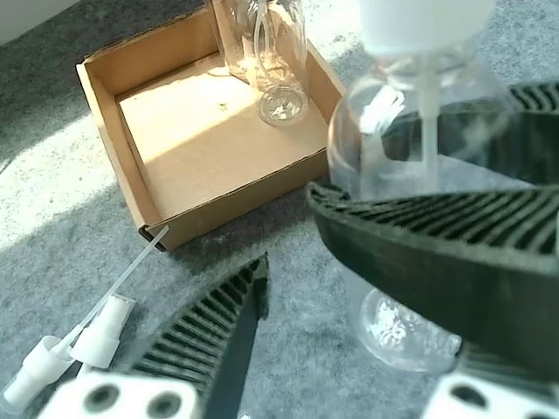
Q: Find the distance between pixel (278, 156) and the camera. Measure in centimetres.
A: 27.6 centimetres
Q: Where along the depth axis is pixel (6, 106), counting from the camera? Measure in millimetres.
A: 322 millimetres
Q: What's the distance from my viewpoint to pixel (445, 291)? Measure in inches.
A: 2.8 inches
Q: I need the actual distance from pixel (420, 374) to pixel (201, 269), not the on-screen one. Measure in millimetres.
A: 140 millimetres
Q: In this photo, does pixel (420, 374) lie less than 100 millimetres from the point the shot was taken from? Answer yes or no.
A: no
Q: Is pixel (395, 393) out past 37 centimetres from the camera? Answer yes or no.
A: no
